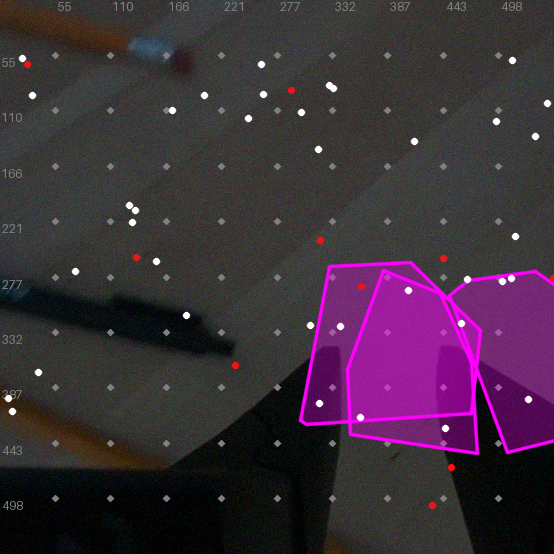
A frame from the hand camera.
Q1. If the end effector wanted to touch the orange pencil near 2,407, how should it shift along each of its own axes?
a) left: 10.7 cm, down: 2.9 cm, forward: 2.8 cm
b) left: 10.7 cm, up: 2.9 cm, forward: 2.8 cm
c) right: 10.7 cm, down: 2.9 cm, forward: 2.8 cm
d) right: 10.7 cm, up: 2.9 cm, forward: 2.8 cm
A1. a

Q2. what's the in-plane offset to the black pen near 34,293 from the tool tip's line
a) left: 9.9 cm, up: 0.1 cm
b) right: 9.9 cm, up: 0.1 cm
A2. a

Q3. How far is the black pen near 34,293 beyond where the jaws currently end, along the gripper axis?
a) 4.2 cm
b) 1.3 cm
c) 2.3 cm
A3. a

